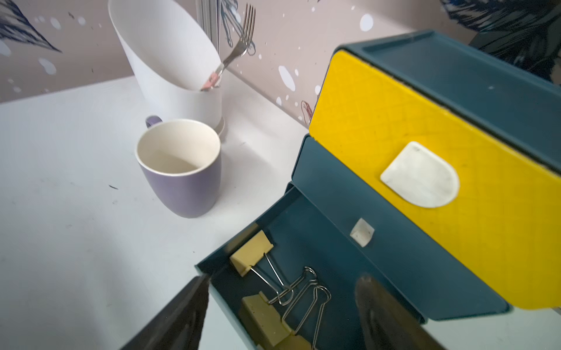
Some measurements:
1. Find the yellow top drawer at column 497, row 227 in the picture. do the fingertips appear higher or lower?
lower
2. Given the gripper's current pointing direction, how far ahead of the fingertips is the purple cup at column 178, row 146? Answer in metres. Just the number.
0.164
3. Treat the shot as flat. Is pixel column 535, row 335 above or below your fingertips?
below
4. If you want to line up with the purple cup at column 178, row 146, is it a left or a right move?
left
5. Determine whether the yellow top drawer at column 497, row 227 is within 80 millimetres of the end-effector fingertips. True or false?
false
